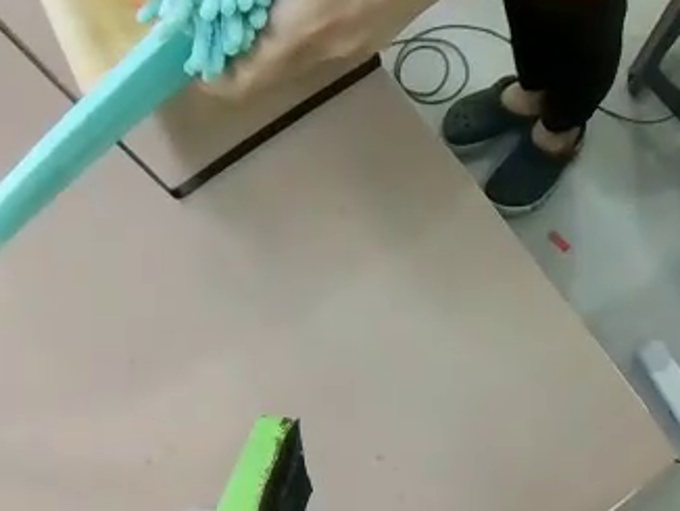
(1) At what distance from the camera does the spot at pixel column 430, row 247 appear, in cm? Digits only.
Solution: 58.8
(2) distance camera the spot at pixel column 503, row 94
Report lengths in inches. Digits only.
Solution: 55.8
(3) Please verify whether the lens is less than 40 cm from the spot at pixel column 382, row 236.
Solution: no
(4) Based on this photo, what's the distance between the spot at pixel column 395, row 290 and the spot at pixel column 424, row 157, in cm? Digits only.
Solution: 11.2
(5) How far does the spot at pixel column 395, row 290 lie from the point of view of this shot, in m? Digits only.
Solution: 0.587
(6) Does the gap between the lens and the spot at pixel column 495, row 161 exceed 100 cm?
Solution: yes
